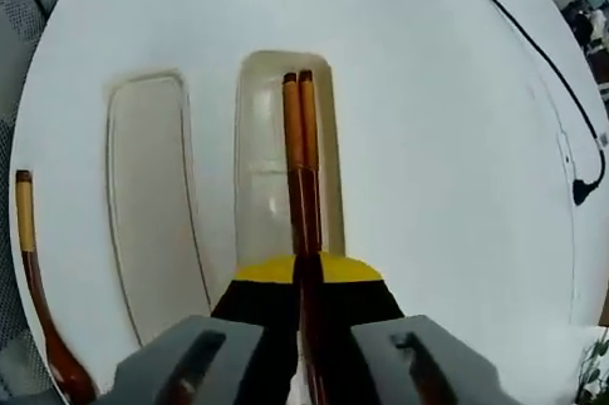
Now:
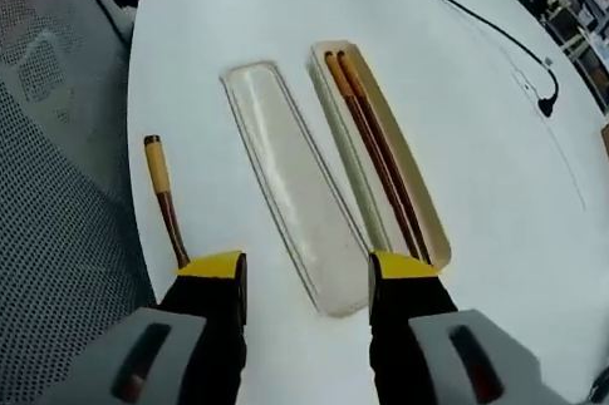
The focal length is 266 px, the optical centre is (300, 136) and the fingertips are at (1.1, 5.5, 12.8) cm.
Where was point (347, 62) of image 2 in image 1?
[309, 92]
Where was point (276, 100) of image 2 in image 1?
[168, 136]
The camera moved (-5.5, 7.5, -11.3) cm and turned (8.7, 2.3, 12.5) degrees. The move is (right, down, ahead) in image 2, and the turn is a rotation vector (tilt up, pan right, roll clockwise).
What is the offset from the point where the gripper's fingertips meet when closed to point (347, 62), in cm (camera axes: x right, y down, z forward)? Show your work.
Same point in image 1: (309, 92)
Lens distortion: small
With the camera's turn undone = (309, 92) rotated by (-8.7, -2.3, -12.5) degrees = (293, 133)
Disparity in y = 133 - 62 = 71 px
Pixels from centre = 133 - 136 = -3 px
Depth = (focal length · move down - pixels from centre · move ahead) / disparity = (266 · 7.5 - (-3) · (-11.3)) / 71 = (1995 - 33.9) / 71 = 1961.1 / 71 = 27.6 cm
Right of the camera ≈ 5.0 cm
Down from the camera ≈ -8.1 cm
From the fingertips = (right, down, depth) - fingertips = (5.0, -8.1, 27.6) - (1.1, 5.5, 12.8) = (3.9, -13.6, 14.8) cm
Is that point where the fingertips would close? no
